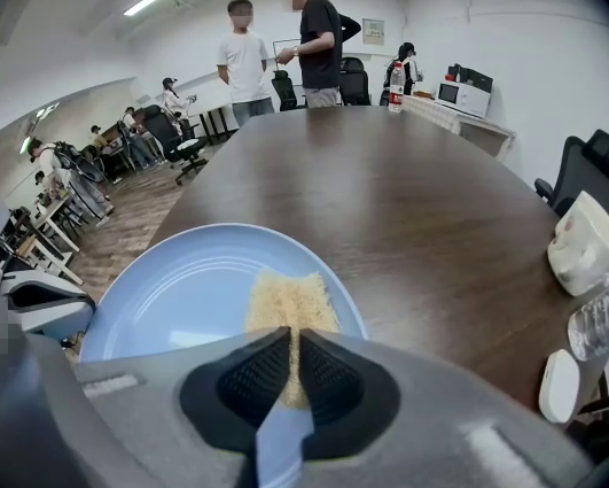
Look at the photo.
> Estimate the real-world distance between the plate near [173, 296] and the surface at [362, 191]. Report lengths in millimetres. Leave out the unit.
267
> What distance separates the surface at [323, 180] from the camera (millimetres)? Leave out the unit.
262
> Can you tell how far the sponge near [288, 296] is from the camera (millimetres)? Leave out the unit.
128
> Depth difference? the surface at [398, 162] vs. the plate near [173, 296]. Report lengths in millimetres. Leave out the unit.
149
